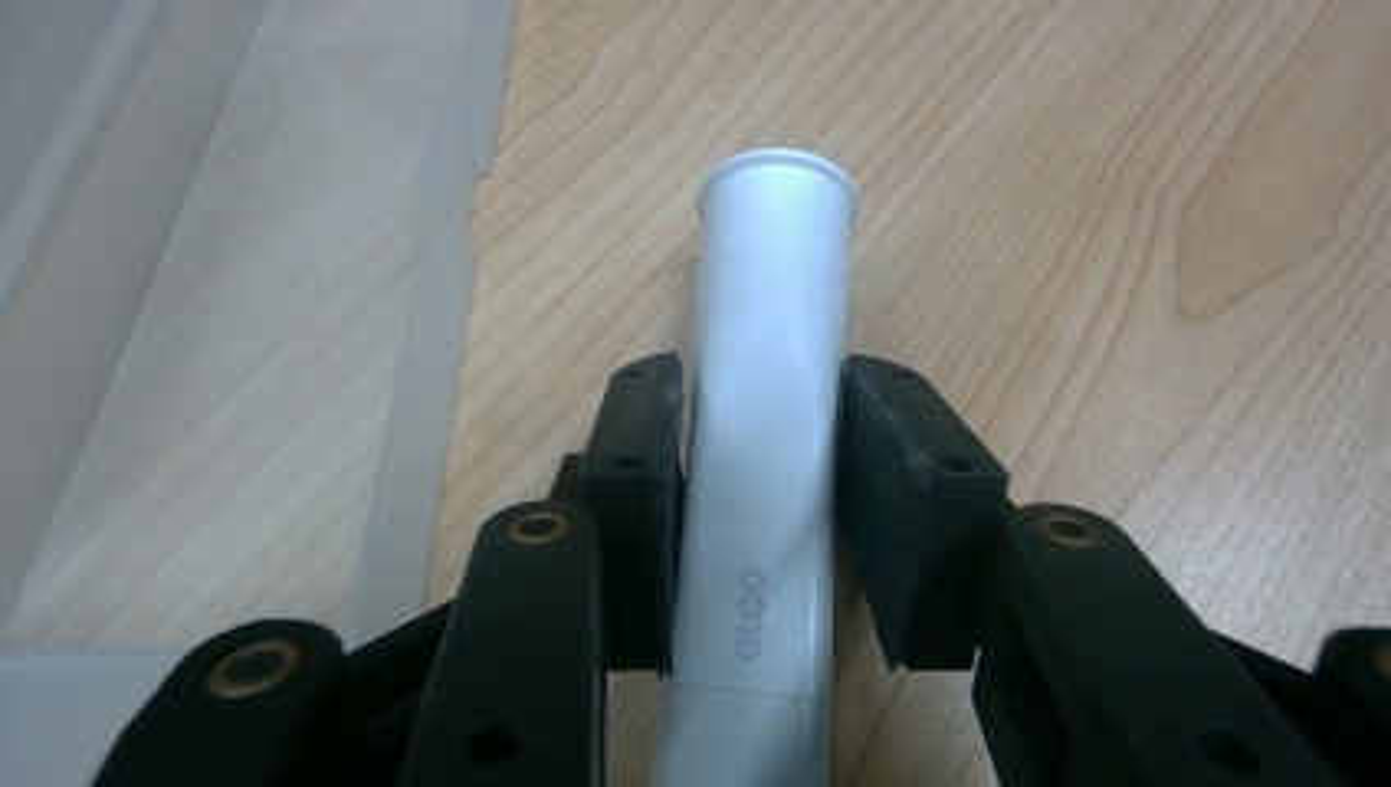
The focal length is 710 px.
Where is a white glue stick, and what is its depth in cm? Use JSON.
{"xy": [762, 408], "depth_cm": 8.9}
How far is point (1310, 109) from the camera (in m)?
0.136
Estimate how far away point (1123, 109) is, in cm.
14.1
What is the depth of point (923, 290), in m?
0.126
